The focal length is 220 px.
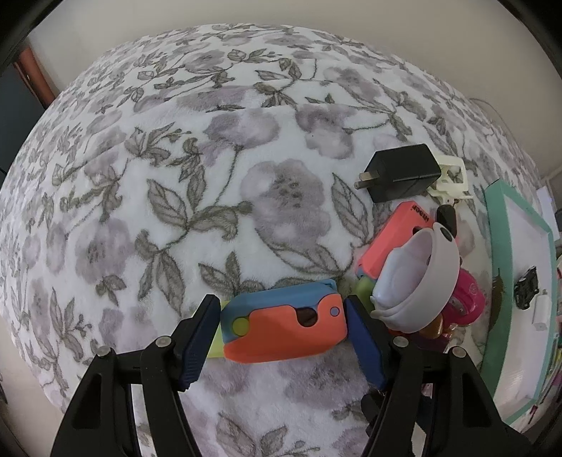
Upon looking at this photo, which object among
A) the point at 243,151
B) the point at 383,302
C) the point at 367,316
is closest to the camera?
the point at 367,316

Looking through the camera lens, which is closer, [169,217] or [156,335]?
[156,335]

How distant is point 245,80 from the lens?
0.692 ft

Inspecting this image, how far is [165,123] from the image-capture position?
18.0cm

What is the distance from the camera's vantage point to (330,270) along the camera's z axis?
14.3 cm

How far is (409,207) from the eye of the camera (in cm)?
14.1

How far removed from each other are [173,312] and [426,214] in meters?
0.195

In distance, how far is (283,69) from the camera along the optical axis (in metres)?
0.221

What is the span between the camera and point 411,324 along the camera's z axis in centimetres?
8.6

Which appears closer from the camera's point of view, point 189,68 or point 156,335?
point 156,335

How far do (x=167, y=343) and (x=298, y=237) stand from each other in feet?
0.352

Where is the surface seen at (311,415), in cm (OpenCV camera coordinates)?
(2.1, 12.6, 10.8)

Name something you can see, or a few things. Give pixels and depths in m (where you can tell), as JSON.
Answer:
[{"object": "floral blanket", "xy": [174, 175], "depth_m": 0.163}, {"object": "coral box", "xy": [395, 239], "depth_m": 0.133}, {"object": "black charger", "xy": [402, 172], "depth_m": 0.131}, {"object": "white bowl", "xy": [419, 282]}]

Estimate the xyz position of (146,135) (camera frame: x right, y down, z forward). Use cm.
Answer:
(-13.5, -9.7, 17.7)

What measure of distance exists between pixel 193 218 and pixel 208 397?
0.128m

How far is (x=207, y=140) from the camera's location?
0.175 meters

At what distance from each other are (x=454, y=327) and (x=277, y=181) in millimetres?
157

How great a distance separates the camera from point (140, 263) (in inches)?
5.41
